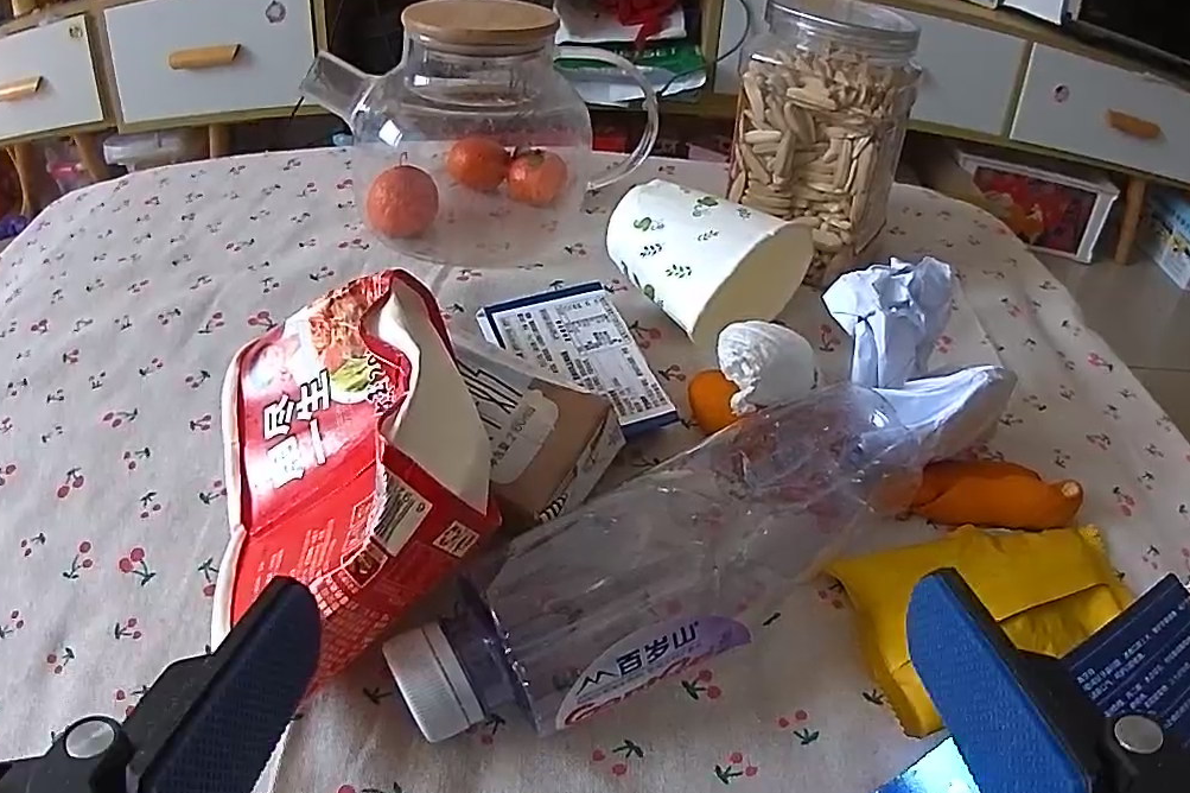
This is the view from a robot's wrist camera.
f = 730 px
### Could you check which is nearer to the camera, the paper cup or the torn red snack bag?
torn red snack bag

### How long is the paper cup in actual size in m?
0.096

